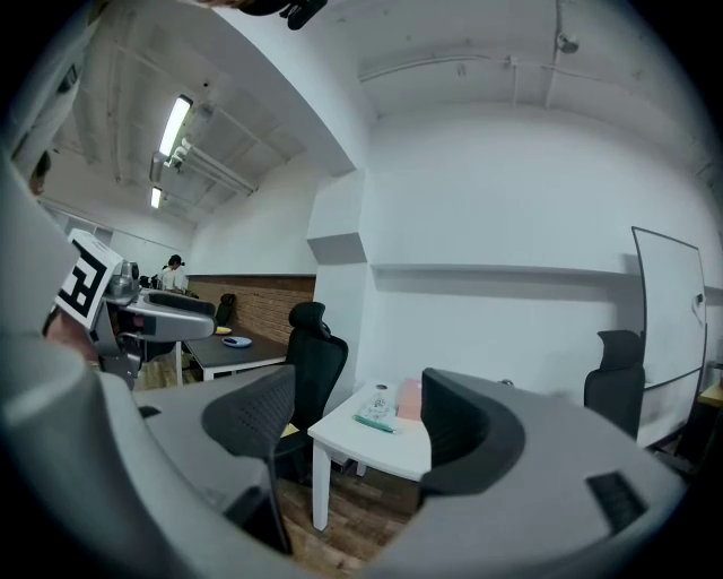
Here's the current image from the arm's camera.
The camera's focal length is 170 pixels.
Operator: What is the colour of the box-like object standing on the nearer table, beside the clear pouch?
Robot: The box-like object is pink.
Operator: how far the table at (390, 443) from the point at (238, 329)
(in cm)
Robot: roughly 197.7 centimetres
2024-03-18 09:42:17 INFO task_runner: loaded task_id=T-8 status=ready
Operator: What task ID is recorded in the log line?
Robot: The recorded task ID is T-8.
Operator: Out of the pouch at (375, 407) and the black chair at (322, 361), which is closer in?
Robot: the pouch
Operator: The point at (436, 143): more than 200 centimetres from the lens or not? True or false?
Robot: false
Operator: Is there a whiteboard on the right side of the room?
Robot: Yes, there is.
Operator: What's the camera depth reading for the table at (390, 443), in cm?
Robot: roughly 42.6 centimetres
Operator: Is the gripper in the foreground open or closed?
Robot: The gripper is open.
